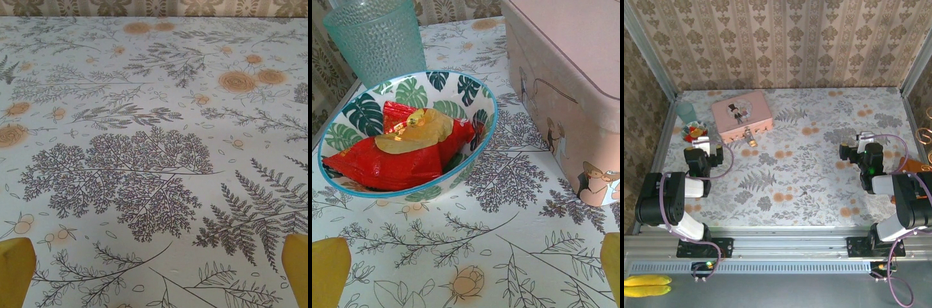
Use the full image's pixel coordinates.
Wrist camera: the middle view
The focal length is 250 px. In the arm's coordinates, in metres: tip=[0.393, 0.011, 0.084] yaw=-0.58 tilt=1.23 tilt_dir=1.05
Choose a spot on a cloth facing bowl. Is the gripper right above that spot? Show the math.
Cloth facing bowl: at (364, 116)
Spot straight below the gripper: (493, 298)
Gap right in the image ≈ -0.091 m
Gap up in the image ≈ 0.123 m
Image right, in the arm's axes = (cos(yaw), sin(yaw)) = (cos(-0.58), sin(-0.58)) = (0.836, -0.548)
Image up, in the arm's axes = (-sin(yaw), cos(yaw)) = (0.548, 0.836)
Move = gap right × image right + gap up × image up = -0.091 × (0.836, -0.548) + 0.123 × (0.548, 0.836) = (-0.009, 0.153) m
New position = tip + move = (0.393, 0.011) + (-0.009, 0.153) = (0.384, 0.164) m
Length of the move = √((-0.009)² + 0.153²) = 0.153 m
Lined up (within 0.02 m)? 0.153 ≥ 0.02, so no
